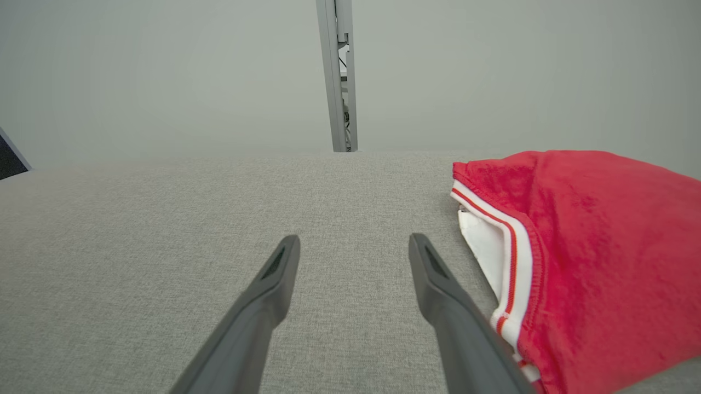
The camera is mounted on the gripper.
[request] What is the Euclidean distance between pixel 370,122 and pixel 137,152 (centimeters)?
[reply] 65.3
[request] camera to pixel 509,259 distance pls
Report lengths in centimeters.
[reply] 18.2
[request] What is the depth value of pixel 377,191 (centimeters)?
[reply] 30.1
[request] How far from the camera would you say pixel 370,122 is (centimeters)?
[reply] 66.9
[request] Depth check: which is nearer the camera, pixel 645,217 or pixel 137,152?
[reply] pixel 645,217
[request] Which has the lower depth value, pixel 211,355 or pixel 250,144?
[reply] pixel 211,355
